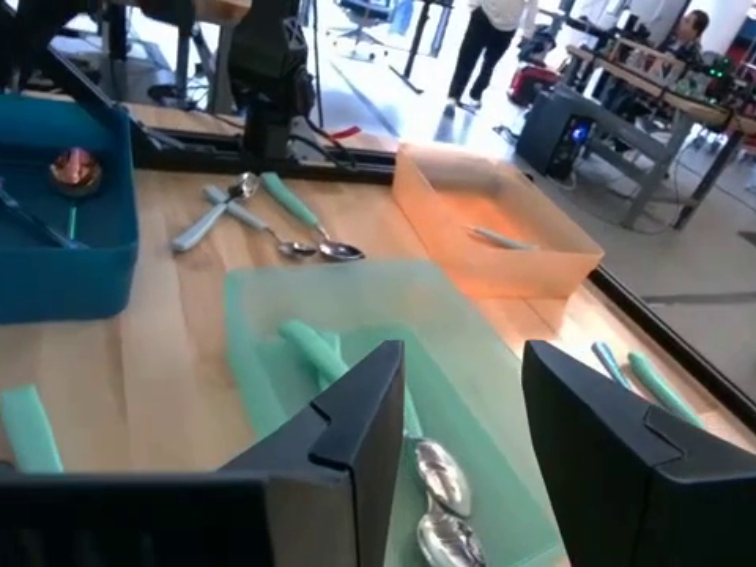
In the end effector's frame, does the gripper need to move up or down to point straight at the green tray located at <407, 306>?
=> down
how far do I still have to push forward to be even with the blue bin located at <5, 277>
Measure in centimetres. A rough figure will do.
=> 21 cm
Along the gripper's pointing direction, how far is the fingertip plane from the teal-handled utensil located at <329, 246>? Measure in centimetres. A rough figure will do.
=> 42 cm
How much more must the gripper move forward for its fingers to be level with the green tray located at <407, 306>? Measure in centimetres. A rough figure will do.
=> 34 cm
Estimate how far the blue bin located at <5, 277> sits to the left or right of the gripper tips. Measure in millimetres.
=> left: 279 mm
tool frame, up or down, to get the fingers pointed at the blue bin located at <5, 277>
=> down
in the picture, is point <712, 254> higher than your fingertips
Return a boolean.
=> true
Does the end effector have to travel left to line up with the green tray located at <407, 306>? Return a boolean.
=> true
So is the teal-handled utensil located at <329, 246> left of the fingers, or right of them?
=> left
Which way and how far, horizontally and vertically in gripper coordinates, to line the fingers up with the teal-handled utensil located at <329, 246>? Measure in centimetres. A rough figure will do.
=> left: 11 cm; down: 10 cm
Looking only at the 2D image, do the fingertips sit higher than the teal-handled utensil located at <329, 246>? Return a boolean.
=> false
